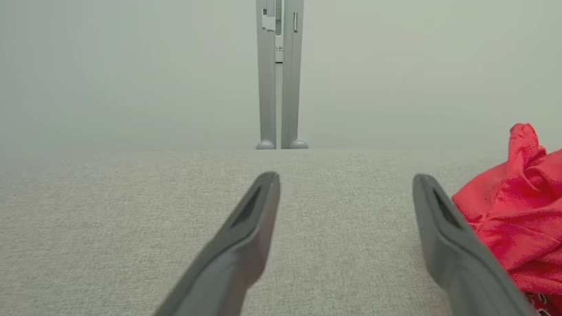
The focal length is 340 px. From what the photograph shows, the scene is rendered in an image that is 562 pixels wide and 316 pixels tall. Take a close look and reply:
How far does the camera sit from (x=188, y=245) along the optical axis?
28.1 cm

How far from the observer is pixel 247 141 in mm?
749

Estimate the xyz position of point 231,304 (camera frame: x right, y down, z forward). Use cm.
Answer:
(-1.0, 3.1, 7.2)

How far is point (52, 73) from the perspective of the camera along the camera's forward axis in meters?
0.64

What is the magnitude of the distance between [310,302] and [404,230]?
114mm

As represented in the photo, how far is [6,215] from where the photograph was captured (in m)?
0.33

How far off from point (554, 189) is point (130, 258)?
0.31 metres

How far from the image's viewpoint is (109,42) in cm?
62.8

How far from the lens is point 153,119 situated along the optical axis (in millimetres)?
701

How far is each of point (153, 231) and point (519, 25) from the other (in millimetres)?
801

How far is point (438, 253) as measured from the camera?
0.258 feet

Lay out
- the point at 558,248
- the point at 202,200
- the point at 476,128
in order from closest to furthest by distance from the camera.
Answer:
the point at 558,248
the point at 202,200
the point at 476,128

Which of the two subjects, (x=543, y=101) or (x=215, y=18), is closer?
(x=215, y=18)

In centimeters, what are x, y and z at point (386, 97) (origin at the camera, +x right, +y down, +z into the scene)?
(23.6, -13.5, 72.4)

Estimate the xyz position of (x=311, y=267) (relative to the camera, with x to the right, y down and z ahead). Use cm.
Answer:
(2.4, 8.5, 25.6)

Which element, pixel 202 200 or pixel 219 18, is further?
pixel 219 18

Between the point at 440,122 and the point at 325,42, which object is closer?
the point at 325,42

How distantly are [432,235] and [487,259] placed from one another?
1.6cm

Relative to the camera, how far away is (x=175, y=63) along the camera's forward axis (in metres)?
0.66

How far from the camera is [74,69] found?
642 millimetres

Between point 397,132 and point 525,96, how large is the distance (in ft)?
1.10

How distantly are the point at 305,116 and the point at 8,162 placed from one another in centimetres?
49.1

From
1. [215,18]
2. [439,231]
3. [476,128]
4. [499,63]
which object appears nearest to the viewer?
[439,231]
